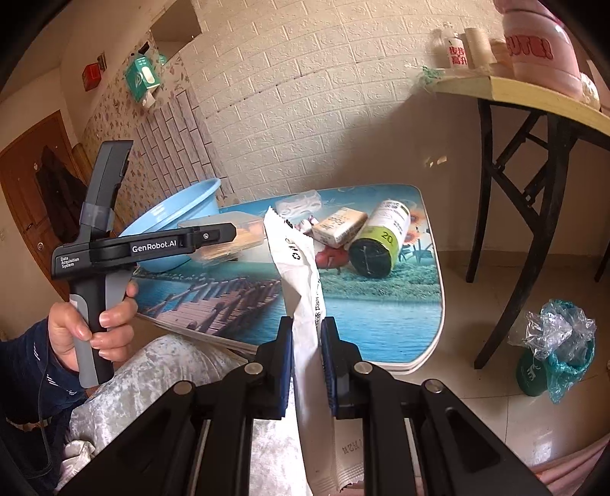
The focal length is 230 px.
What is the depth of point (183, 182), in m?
1.15
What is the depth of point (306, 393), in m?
0.09
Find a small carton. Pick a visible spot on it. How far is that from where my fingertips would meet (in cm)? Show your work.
Where the fingertips would meet: at (307, 326), depth ≈ 12.9 cm
Small carton: at (337, 229), depth ≈ 28.5 cm
Ahead = object depth − fingertip depth = 28.5 − 12.9 = 15.6 cm
Right of the fingertips ≈ 3.9 cm
Down from the fingertips ≈ -7.6 cm
Straight-line distance = √(ahead² + right² + down²) = √(15.6² + 3.9² + (-7.6)²) = 17.8 cm
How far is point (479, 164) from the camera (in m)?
0.59
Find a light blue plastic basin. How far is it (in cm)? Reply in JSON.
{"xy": [193, 202], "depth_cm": 32.5}
